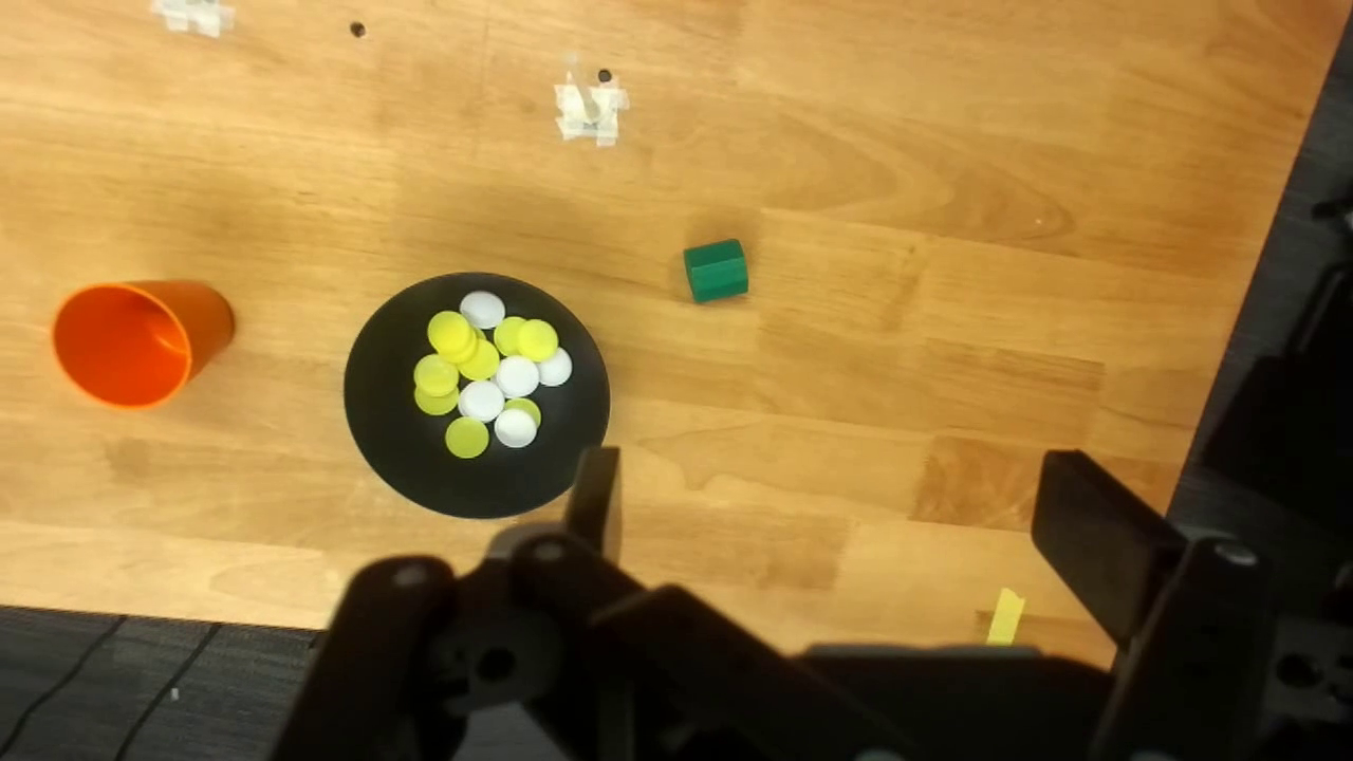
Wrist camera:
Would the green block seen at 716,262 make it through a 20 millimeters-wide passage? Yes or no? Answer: no
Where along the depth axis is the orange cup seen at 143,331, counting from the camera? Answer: 521 millimeters
